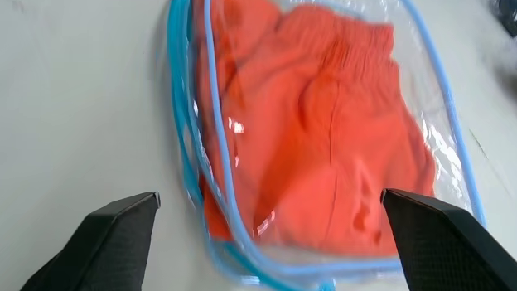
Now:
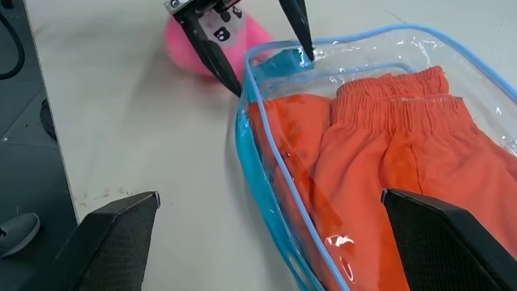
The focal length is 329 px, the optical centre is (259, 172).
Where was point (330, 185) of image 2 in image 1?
[251, 85]
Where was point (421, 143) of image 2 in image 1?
[348, 82]
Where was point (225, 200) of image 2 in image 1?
[138, 63]
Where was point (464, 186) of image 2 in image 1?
[368, 133]
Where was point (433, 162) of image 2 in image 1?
[352, 102]
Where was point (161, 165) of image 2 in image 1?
[75, 0]
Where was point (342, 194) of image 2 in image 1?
[258, 97]
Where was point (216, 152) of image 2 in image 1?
[145, 13]
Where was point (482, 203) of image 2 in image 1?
[377, 152]
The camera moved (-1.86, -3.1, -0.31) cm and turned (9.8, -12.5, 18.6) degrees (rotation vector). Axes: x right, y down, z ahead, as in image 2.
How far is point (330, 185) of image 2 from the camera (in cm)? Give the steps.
In image 1: (251, 85)
Lens distortion: small
Corrected for the turn = (251, 85) rotated by (-9.8, 12.5, -18.6) degrees = (304, 137)
Disparity in y = 137 - 185 = -48 px
Pixels from centre = 137 - 172 = -35 px
Depth = (focal length * move down - pixels from centre * move ahead) / disparity = (329 * (-3.1) - (-35) * (-0.31)) / (-48) = (-1019.9 - 10.85) / (-48) = -1030.75 / (-48) = 21.5 cm
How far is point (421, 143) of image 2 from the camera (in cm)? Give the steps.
In image 1: (348, 82)
Lens distortion: small
Corrected for the turn = (348, 82) rotated by (-9.8, 12.5, -18.6) degrees = (398, 99)
Disparity in y = 99 - 143 = -44 px
Pixels from centre = 99 - 172 = -73 px
Depth = (focal length * move down - pixels from centre * move ahead) / disparity = (329 * (-3.1) - (-73) * (-0.31)) / (-44) = (-1019.9 - 22.63) / (-44) = -1042.53 / (-44) = 23.7 cm
